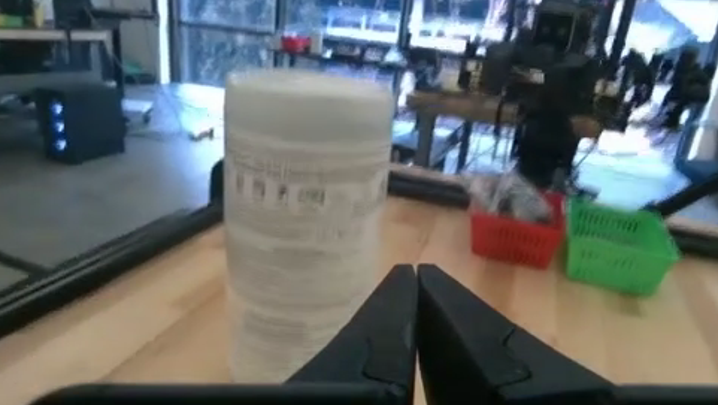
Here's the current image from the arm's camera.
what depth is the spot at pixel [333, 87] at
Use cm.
It's roughly 27.7 cm from the lens.
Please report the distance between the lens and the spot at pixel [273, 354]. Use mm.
322 mm.
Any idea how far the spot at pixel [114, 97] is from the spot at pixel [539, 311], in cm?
I get 387.3 cm.
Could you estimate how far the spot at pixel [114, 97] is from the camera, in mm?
Maybe 3667 mm.
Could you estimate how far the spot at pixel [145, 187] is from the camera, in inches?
It's 124.1 in away.
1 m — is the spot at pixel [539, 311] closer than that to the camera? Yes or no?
Yes.
